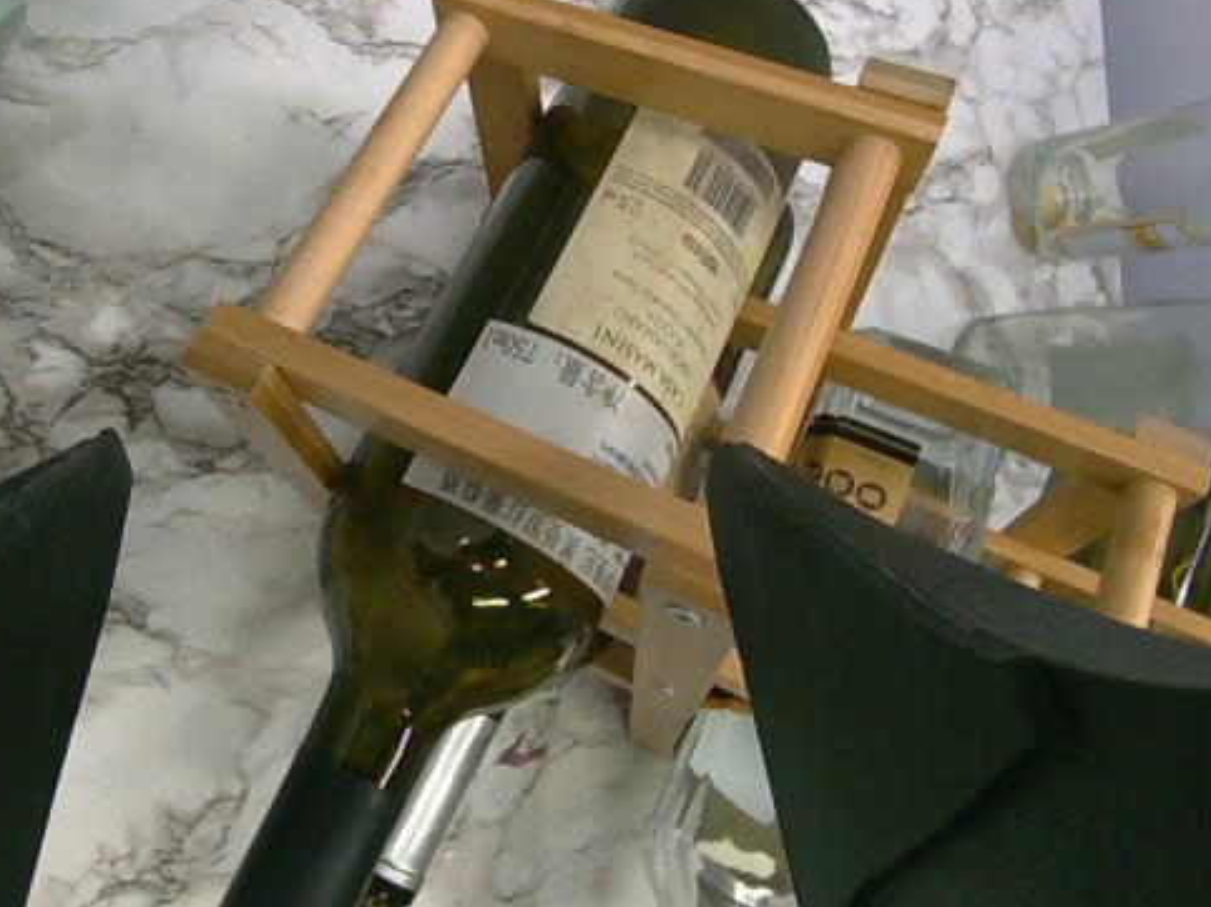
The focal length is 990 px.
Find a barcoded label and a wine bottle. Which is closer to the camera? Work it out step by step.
Barcoded label: at (543, 388), depth ≈ 22.6 cm
Wine bottle: at (1159, 182), depth ≈ 61.2 cm
Depths: 22.6 < 61.2
Answer: barcoded label
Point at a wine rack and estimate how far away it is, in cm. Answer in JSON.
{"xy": [506, 36], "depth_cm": 24.9}
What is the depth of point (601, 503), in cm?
18.5
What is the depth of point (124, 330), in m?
0.36
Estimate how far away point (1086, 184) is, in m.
0.65
